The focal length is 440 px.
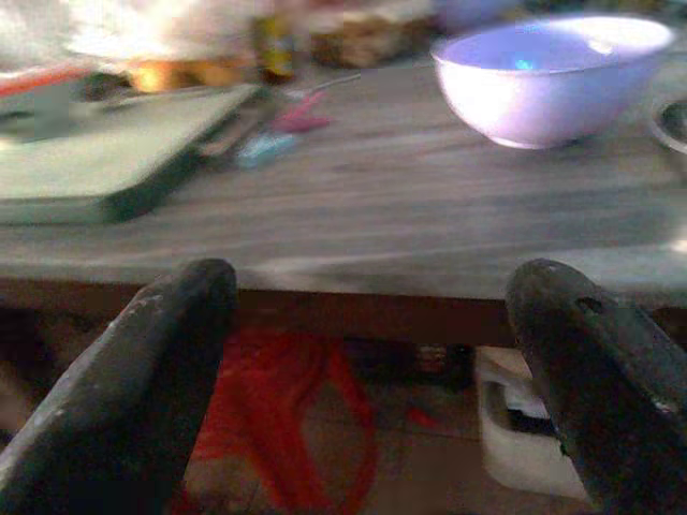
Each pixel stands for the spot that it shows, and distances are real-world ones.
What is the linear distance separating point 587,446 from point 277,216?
0.755ft

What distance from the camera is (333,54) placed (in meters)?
0.559

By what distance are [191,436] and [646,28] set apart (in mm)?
326

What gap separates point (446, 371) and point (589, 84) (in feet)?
2.409

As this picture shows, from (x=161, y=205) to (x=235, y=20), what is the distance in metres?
0.307

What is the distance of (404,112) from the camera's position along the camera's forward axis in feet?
1.261

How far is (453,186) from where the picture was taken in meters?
0.270

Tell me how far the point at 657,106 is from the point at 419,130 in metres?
0.158

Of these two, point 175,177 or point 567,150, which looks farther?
point 175,177

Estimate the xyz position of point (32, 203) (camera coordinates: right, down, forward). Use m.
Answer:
(-0.223, -0.038, 0.303)

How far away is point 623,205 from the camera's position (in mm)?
223

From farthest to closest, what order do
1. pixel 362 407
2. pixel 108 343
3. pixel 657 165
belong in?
pixel 362 407, pixel 657 165, pixel 108 343

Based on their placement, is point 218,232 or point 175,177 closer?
point 218,232

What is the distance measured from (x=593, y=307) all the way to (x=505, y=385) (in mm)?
635

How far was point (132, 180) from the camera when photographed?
30.8 cm

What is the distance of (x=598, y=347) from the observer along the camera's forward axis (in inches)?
2.72

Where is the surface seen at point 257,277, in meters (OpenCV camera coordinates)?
(-0.050, 0.011, 0.236)

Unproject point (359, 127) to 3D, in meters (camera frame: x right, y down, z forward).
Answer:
(0.008, -0.111, 0.374)

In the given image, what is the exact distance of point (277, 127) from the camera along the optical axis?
1.302ft

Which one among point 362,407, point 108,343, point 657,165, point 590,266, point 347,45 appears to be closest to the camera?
point 108,343

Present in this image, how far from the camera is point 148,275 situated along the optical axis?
0.258m

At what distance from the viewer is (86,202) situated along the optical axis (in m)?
0.293

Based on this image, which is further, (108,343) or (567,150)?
(567,150)
